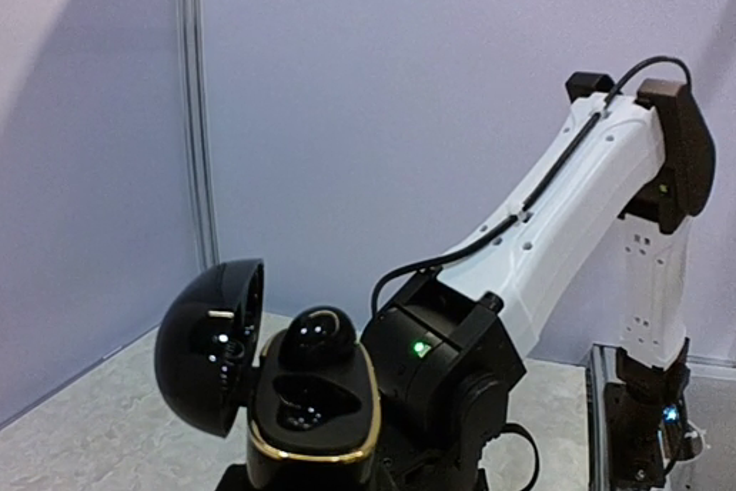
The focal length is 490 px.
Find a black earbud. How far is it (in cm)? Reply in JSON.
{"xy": [318, 341], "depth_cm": 9.0}
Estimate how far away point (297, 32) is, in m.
0.758
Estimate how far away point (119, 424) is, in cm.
57.1
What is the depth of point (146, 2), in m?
0.735
